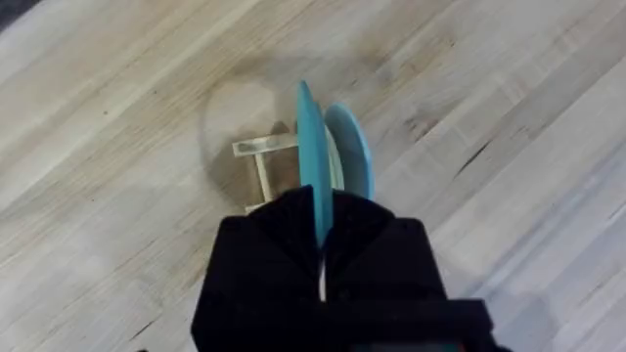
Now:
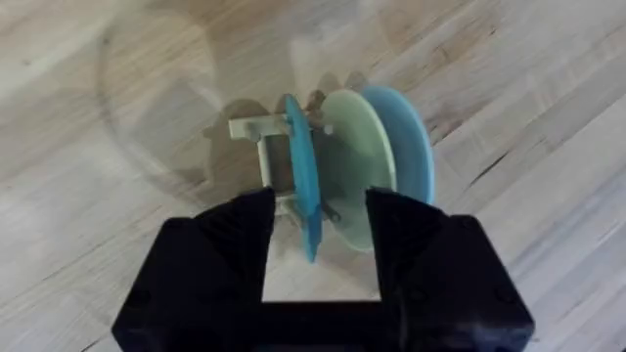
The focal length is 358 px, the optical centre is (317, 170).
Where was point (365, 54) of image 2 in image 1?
[344, 75]
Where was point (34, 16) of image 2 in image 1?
[108, 80]
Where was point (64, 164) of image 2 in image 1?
[128, 180]
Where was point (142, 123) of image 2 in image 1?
[180, 146]
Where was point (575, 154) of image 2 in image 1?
[560, 139]
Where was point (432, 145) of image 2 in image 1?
[414, 142]
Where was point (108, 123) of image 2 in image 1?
[157, 148]
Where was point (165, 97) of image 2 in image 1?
[195, 125]
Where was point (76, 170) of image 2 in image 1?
[137, 184]
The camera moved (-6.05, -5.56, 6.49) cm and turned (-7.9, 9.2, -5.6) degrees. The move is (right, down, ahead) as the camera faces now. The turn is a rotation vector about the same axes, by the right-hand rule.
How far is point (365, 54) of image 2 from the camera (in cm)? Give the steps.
In image 1: (344, 75)
Lens distortion: small
With the camera's turn undone = (344, 75) rotated by (7.9, -9.2, 5.6) degrees = (298, 20)
Disparity in x = 298 - 365 = -67 px
Pixels from centre = 298 - 317 = -19 px
Depth = (focal length × move right - pixels from centre × move ahead) / disparity = (358 × (-6.05) - (-19) × 6.49) / (-67) = (-2165.9 - (-123.31)) / (-67) = -2042.59 / (-67) = 30.5 cm
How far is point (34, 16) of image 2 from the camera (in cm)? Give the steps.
In image 1: (108, 80)
Lens distortion: small
With the camera's turn undone = (108, 80) rotated by (7.9, -9.2, 5.6) degrees = (22, -17)
Disparity in y = -17 - 16 = -33 px
Pixels from centre = -17 - 170 = -187 px
Depth = (focal length × move down - pixels from centre × move ahead) / disparity = (358 × (-5.56) - (-187) × 6.49) / (-33) = (-1990.48 - (-1213.63)) / (-33) = -776.85 / (-33) = 23.5 cm
